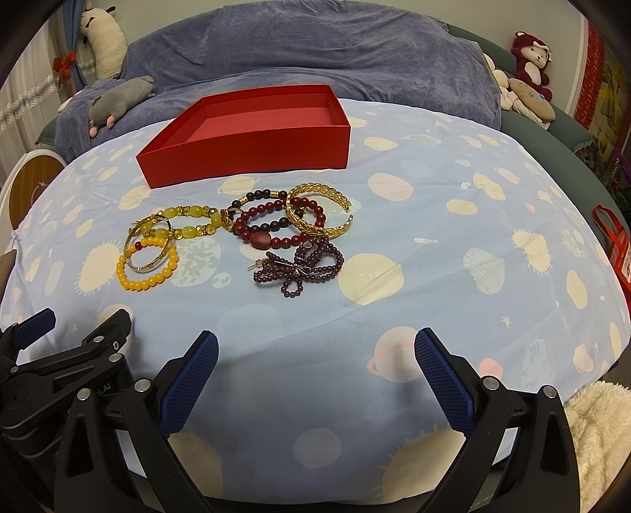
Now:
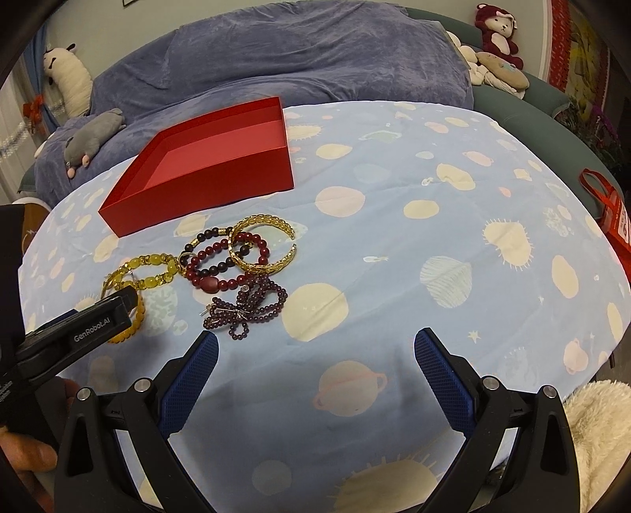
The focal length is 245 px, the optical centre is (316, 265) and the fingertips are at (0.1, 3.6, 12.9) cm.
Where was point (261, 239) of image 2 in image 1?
[318, 205]
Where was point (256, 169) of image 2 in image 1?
[311, 143]
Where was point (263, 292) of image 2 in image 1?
[321, 253]
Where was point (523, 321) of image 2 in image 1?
[544, 317]
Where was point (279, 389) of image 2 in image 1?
[334, 349]
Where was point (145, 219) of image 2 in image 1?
[184, 173]
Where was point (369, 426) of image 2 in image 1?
[421, 394]
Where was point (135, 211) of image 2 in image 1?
[174, 163]
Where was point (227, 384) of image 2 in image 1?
[276, 342]
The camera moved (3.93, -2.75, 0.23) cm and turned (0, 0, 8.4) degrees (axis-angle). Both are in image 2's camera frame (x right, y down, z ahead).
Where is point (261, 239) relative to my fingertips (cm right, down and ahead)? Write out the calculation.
Match in image 1: (318, 205)
Lens distortion: small
Without the rotation = (318, 205) rotated by (0, 0, -8.4) degrees = (309, 205)
Parallax in x = 309 − 261 = 48 px
Pixels from centre = 309 − 316 = -7 px
Depth = (focal length × move right − pixels from centre × move ahead) / parallax = (245 × 3.93 − (-7) × 0.23) / 48 = (962.85 − (-1.61)) / 48 = 964.46 / 48 = 20.1 cm
Right of the camera = (x − centre x) × depth / focal length = (261 − 316) × 20.1 / 245 = -4.5 cm
Down from the camera = (y − centre y) × depth / focal length = (239 − 265) × 20.1 / 245 = -2.1 cm
From the fingertips = (right, down, depth) − fingertips = (-4.5, -2.1, 20.1) − (0.1, 3.6, 12.9) = (-4.6, -5.7, 7.2) cm
Is that point where the fingertips would close? no
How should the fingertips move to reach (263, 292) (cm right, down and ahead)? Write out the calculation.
Match in image 1: (321, 253)
Lens distortion: small
Without the rotation = (321, 253) rotated by (0, 0, -8.4) degrees = (319, 252)
Parallax in x = 319 − 263 = 56 px
Pixels from centre = 319 − 316 = 3 px
Depth = (focal length × move right − pixels from centre × move ahead) / parallax = (245 × 3.93 − 3 × 0.23) / 56 = (962.85 − 0.69) / 56 = 962.16 / 56 = 17.2 cm
Right of the camera = (x − centre x) × depth / focal length = (263 − 316) × 17.2 / 245 = -3.7 cm
Down from the camera = (y − centre y) × depth / focal length = (292 − 265) × 17.2 / 245 = 1.9 cm
From the fingertips = (right, down, depth) − fingertips = (-3.7, 1.9, 17.2) − (0.1, 3.6, 12.9) = (-3.8, -1.7, 4.3) cm
Is that point where the fingertips would close? no
